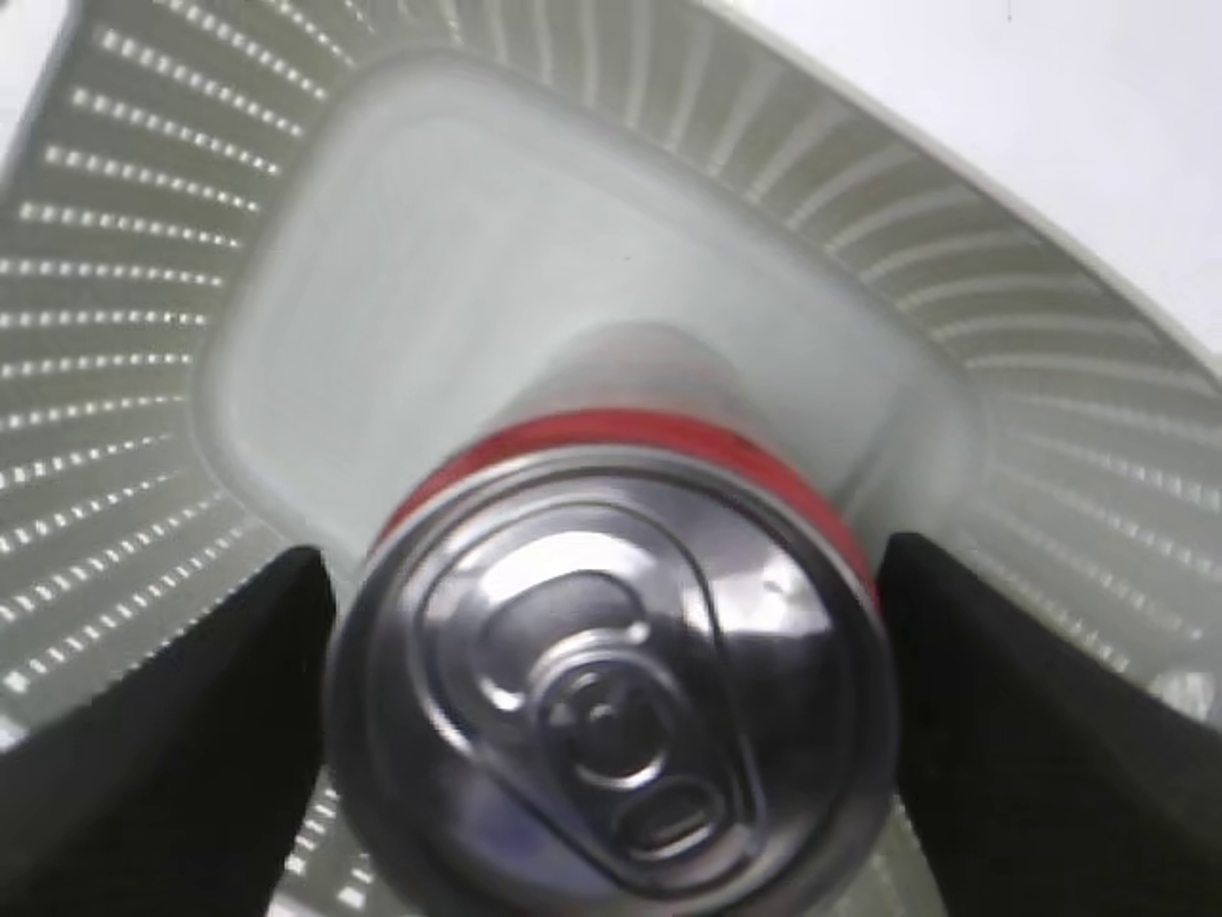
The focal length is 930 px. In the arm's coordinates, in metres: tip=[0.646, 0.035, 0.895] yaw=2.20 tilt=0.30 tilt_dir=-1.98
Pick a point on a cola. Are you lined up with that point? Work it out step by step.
Cola: pixel (611, 690)
Where the gripper would land: (606, 620)
Gap right in the picture ≈ 0.005 m
Gap up in the picture ≈ 0.005 m (as if seen from straight overhead; perspective puts the point's pixel below the landing spot)
Picture right, in the arm's axes = (cos(yaw), sin(yaw)) = (cos(2.20), sin(2.20)) = (-0.589, 0.808)
Picture up, in the arm's axes = (-sin(yaw), cos(yaw)) = (-0.808, -0.589)
Move = gap right × picture right + gap up × picture up = 0.005 × (-0.589, 0.808) + 0.005 × (-0.808, -0.589) = (-0.007, 0.001) m
New position = tip + move = (0.646, 0.035) + (-0.007, 0.001) = (0.639, 0.036) m
Distance to move = √((-0.007)² + 0.001²) = 0.007 m
Lined up (within 0.02 m)? 0.007 < 0.02, so yes
